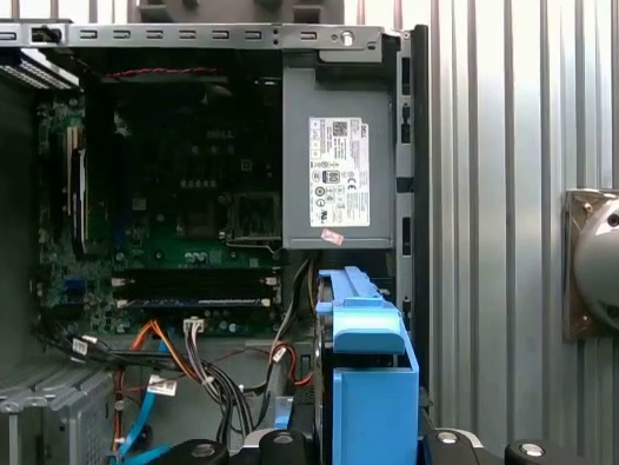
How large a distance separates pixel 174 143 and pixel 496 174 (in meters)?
0.337

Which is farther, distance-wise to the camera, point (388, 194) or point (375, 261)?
point (375, 261)

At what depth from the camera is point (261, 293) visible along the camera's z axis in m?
0.465

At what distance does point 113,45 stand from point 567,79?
17.72 inches

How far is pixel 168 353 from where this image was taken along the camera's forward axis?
43.4cm

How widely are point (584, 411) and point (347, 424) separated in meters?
0.507

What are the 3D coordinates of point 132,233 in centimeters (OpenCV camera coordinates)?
(-17.7, 0.1, 47.5)

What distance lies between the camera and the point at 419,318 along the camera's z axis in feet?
1.065

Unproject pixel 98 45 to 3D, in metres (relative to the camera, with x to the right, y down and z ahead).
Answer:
(-0.142, -0.126, 0.316)

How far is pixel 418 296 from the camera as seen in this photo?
0.324 metres

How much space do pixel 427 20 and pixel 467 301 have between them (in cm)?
30.4

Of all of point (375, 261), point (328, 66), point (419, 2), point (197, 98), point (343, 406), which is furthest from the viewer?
point (419, 2)

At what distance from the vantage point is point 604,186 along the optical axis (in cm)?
49.3

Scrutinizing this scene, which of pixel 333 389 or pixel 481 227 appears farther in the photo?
pixel 481 227

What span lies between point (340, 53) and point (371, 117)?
48mm

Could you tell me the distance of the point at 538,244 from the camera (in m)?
0.493

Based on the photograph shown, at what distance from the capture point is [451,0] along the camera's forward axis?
491 millimetres

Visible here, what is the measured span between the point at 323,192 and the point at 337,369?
9.04 inches

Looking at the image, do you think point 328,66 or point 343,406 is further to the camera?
point 328,66

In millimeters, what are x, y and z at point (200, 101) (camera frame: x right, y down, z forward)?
(-108, -130, 465)

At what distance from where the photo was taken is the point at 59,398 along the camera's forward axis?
354 millimetres

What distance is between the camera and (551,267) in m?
0.493

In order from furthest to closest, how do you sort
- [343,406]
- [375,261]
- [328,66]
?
[375,261]
[328,66]
[343,406]
